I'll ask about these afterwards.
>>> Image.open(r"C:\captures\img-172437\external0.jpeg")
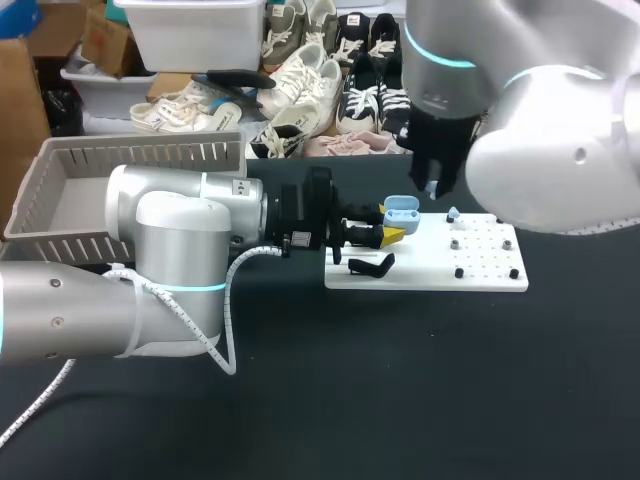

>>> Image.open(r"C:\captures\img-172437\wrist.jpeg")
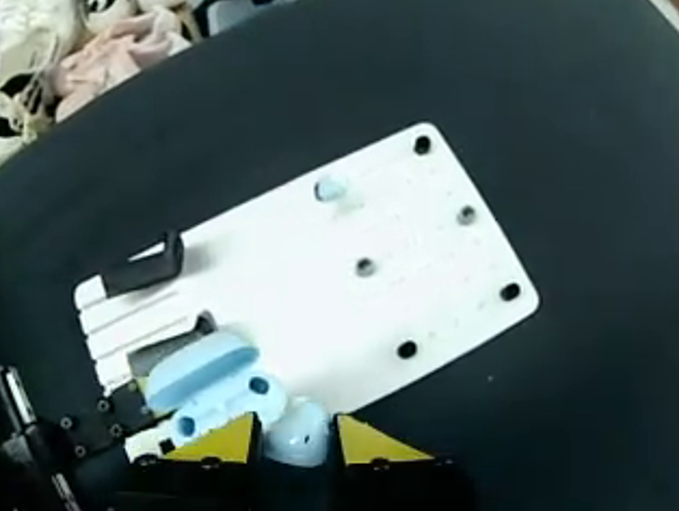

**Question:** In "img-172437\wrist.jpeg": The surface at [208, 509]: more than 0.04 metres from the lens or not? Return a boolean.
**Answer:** True

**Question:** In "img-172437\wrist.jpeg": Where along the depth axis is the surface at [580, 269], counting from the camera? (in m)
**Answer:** 0.308 metres.

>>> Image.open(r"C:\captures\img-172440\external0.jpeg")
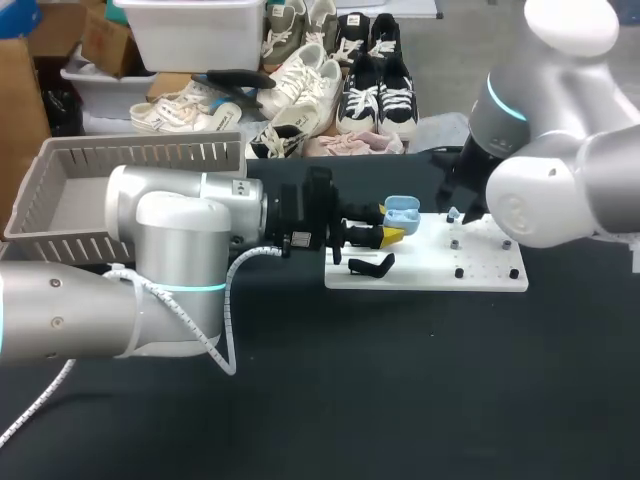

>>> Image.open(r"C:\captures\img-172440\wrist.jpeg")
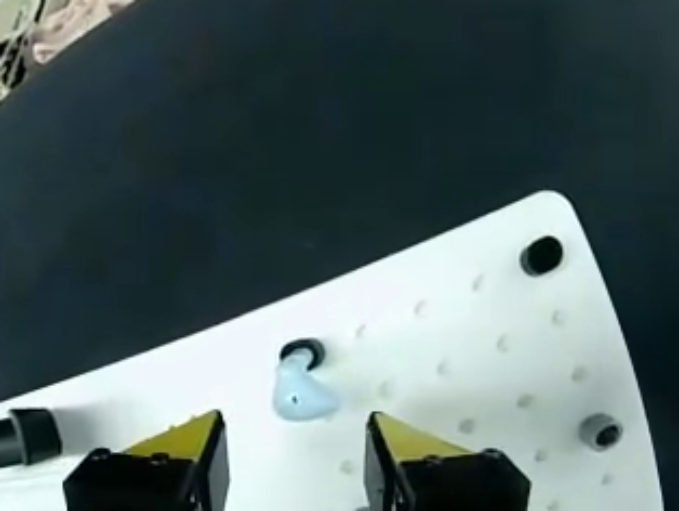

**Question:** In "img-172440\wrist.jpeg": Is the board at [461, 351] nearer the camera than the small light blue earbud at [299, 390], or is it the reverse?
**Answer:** The small light blue earbud.

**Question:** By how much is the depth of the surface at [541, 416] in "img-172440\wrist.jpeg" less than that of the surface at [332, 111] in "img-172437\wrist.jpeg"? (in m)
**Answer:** 0.217 metres.

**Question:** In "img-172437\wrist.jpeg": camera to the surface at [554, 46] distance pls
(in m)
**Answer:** 0.365 metres.

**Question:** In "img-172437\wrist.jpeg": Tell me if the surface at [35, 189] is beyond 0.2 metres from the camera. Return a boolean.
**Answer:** True

